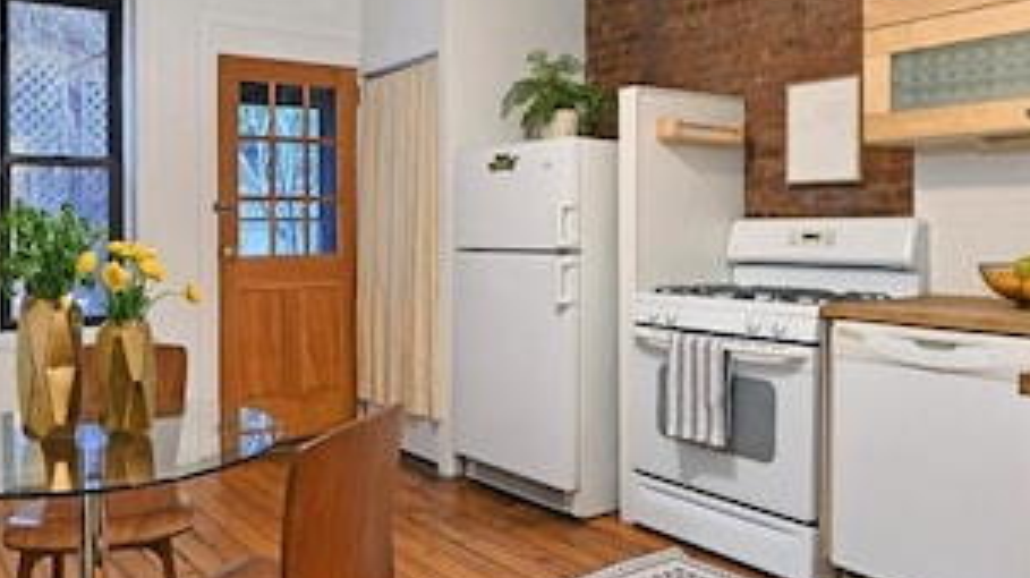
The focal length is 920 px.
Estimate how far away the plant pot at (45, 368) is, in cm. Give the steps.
Endpoints: (48, 298), (48, 439)
Actual span ≈ 30.2 cm
Span in the image = 439 - 298 = 141 px
Distance = focal length · actual span / span in the image = 920 · 30.2 / 141 = 197.0 cm
